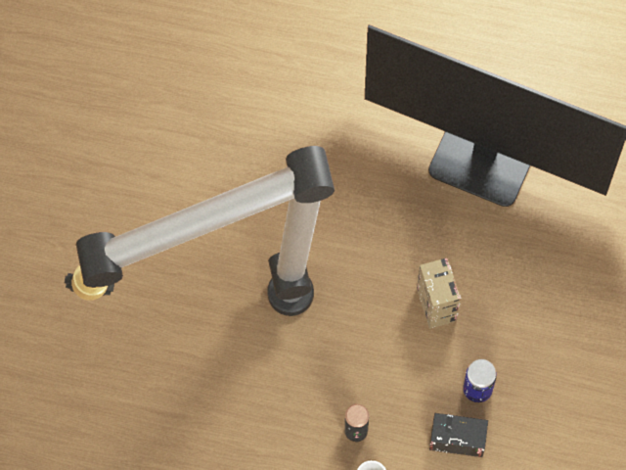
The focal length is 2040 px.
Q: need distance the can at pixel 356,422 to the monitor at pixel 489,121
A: 0.75 m.
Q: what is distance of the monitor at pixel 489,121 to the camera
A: 4.62 m.
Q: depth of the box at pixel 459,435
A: 4.54 m.
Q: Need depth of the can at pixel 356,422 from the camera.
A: 4.49 m.
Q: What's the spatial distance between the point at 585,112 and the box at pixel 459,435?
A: 0.77 m.
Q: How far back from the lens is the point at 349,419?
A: 4.49 m.
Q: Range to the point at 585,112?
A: 4.38 m.
